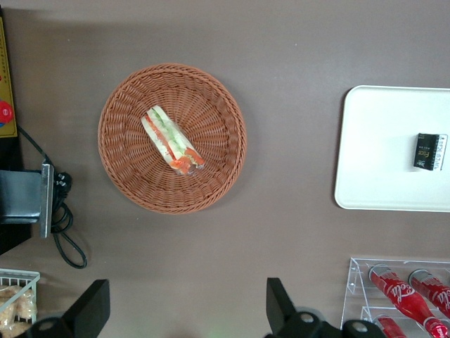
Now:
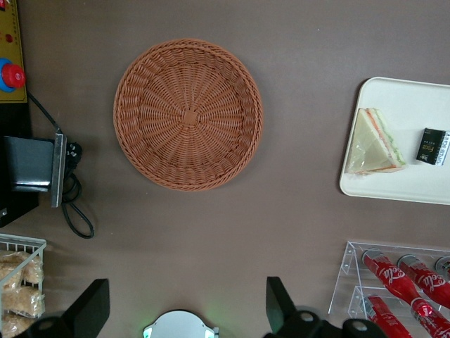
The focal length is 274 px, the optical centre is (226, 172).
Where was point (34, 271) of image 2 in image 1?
[26, 305]
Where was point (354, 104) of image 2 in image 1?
[340, 114]
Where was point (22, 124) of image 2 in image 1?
[12, 158]
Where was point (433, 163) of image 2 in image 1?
[430, 168]
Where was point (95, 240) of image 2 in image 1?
[88, 270]
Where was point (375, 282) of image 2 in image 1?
[386, 302]
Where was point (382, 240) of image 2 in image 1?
[388, 254]
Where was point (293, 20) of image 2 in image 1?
[270, 38]
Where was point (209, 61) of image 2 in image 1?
[189, 83]
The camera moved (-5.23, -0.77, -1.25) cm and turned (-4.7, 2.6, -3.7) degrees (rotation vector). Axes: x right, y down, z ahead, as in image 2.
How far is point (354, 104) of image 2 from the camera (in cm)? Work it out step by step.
Same point in image 1: (340, 114)
Lens distortion: small
Corrected for the turn = (340, 114) rotated by (4.7, -2.6, 3.7) degrees = (332, 99)
Disparity in x = 332 - 354 = -22 px
Pixels from centre = 332 - 226 = 106 px
Depth = (focal length * move right - pixels from centre * move ahead) / disparity = (274 * (-5.23) - 106 * (-1.25)) / (-22) = (-1433.02 - (-132.5)) / (-22) = -1300.52 / (-22) = 59.1 cm
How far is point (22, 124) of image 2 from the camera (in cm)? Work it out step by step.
Same point in image 1: (12, 158)
Lens distortion: small
Corrected for the turn = (12, 158) rotated by (4.7, -2.6, 3.7) degrees = (-9, 119)
Disparity in x = -9 - 22 = -31 px
Pixels from centre = -9 - 226 = -235 px
Depth = (focal length * move right - pixels from centre * move ahead) / disparity = (274 * (-5.23) - (-235) * (-1.25)) / (-31) = (-1433.02 - 293.75) / (-31) = -1726.77 / (-31) = 55.7 cm
